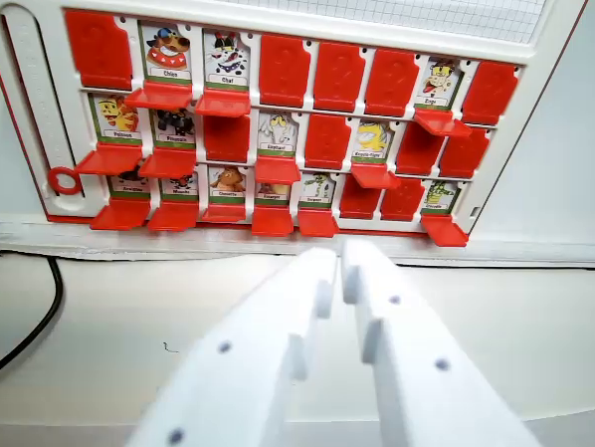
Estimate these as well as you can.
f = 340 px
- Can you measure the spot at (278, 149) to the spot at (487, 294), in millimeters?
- 220 mm.
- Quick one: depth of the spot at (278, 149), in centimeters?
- 22.8 cm.
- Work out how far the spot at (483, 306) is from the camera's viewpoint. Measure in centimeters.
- 29.6 cm.
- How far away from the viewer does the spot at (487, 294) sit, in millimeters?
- 299 mm.
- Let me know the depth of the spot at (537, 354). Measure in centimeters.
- 29.5 cm.
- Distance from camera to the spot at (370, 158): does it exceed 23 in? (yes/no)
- No.
